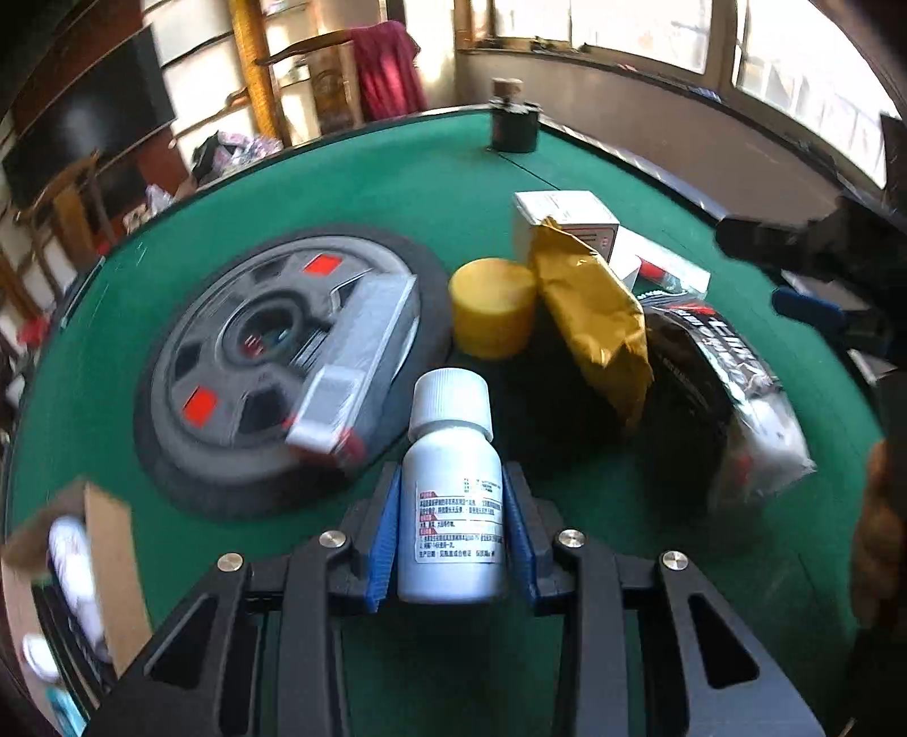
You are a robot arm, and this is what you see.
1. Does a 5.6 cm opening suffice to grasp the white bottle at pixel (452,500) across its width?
Yes.
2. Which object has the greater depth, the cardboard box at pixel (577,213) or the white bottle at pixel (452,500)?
The cardboard box.
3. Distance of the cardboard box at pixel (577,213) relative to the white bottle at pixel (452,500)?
14.1 cm.
